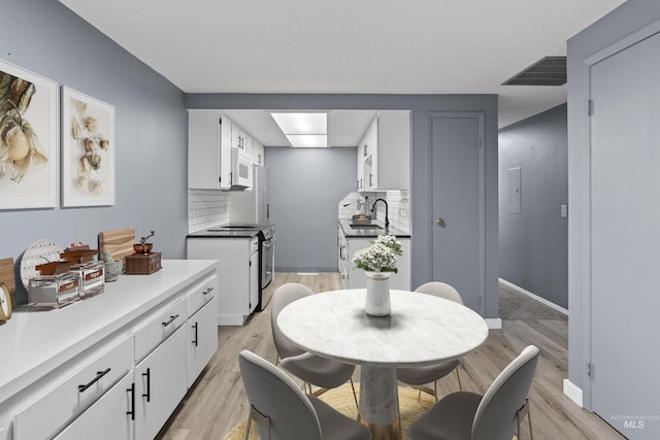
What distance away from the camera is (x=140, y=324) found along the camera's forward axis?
1.88 meters

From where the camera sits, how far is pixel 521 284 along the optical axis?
5.65 m

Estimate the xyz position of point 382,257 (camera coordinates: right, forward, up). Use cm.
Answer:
(25, 183, -18)

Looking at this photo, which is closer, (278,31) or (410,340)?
(410,340)

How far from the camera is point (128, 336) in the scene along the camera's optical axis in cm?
175

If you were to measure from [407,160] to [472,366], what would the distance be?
218 cm

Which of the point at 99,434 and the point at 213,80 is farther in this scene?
the point at 213,80

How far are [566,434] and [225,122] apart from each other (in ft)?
13.8

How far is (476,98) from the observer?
4.08 meters

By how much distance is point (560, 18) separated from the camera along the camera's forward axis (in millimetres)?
2418

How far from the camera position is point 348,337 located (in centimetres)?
161

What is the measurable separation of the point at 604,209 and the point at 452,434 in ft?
5.81

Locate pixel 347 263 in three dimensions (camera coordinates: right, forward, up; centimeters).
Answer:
(20, 437, -50)

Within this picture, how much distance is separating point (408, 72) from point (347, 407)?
282cm

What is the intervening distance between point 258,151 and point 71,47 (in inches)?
164

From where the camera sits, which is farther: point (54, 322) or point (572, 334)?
point (572, 334)

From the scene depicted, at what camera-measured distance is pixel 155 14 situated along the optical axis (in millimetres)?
2369

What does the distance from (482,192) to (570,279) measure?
1.57m

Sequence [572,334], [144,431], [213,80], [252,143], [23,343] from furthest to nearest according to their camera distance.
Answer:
[252,143]
[213,80]
[572,334]
[144,431]
[23,343]

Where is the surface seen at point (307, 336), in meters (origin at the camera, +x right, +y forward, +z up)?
(-0.10, 1.62, -0.50)

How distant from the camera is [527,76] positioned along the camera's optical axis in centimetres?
356

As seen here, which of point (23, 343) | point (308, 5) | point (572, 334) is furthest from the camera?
point (572, 334)

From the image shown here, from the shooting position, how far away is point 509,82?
12.2 ft
